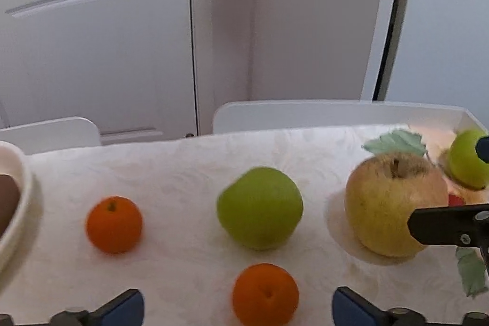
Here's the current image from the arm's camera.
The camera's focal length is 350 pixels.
<question>Which one is closer up, the green apple located at (261, 209) or the bowl?</question>
<answer>the green apple</answer>
<question>How wide is the green apple located at (261, 209), for grasping purposes? Round it.</question>
<answer>2 inches</answer>
